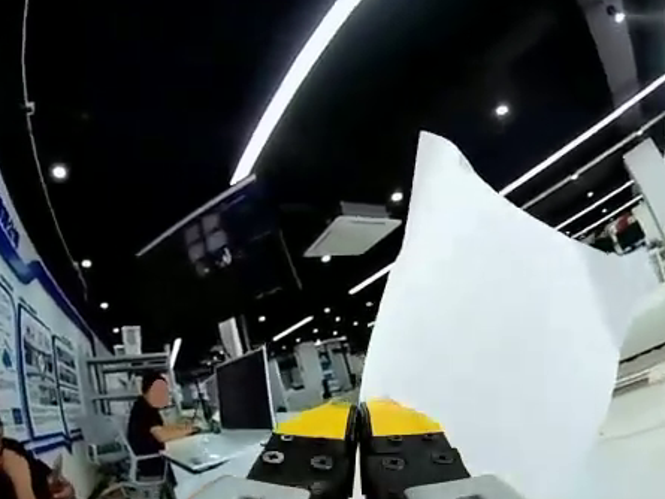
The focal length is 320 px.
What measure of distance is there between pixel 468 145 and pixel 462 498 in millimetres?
3534

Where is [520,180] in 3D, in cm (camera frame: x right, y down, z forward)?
(242.6, -93.3, 350.8)

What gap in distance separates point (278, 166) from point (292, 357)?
3.569m

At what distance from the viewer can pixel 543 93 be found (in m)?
2.404

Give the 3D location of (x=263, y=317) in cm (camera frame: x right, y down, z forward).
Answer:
(-125.4, 121.9, 552.7)

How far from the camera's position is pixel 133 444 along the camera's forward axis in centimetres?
171.2

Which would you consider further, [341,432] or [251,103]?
[251,103]

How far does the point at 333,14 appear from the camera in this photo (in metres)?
1.272

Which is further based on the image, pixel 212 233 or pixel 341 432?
pixel 212 233

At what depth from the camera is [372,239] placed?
154.47 inches

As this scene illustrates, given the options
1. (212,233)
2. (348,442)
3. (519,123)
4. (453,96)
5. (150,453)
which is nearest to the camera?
(348,442)

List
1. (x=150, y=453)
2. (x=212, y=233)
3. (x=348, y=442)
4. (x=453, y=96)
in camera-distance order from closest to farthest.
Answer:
(x=348, y=442) → (x=212, y=233) → (x=150, y=453) → (x=453, y=96)

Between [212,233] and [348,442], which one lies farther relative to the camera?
[212,233]

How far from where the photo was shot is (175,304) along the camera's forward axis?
0.945 metres

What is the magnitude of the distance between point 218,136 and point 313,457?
260.1 centimetres

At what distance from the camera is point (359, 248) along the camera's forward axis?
4081mm

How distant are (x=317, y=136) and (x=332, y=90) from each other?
484mm

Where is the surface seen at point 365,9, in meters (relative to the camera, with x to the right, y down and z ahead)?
(0.179, -1.578, 1.620)

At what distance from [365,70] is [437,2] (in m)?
0.773

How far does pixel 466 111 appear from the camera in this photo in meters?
2.611

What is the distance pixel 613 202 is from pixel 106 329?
960.0 cm

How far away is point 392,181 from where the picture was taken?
3392 millimetres

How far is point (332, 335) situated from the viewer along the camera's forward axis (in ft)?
17.237
